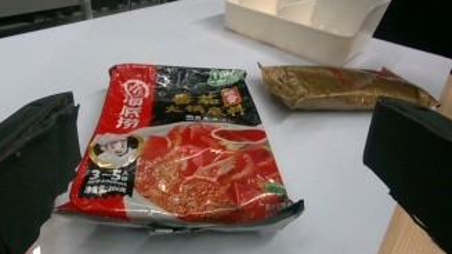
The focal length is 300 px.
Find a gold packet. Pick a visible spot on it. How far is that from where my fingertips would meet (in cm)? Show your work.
Where the fingertips would meet: pixel (219, 115), depth ≈ 11.4 cm
Gold packet: pixel (313, 87), depth ≈ 33.5 cm
Ahead = object depth - fingertip depth = 33.5 - 11.4 = 22.1 cm
Right of the fingertips ≈ 12.4 cm
Down from the fingertips ≈ -1.6 cm
Distance = √(ahead² + right² + down²) = √(22.1² + 12.4² + (-1.6)²) = 25.4 cm
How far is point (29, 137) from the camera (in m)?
0.065
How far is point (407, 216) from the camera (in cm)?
22.7
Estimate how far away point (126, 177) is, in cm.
19.5
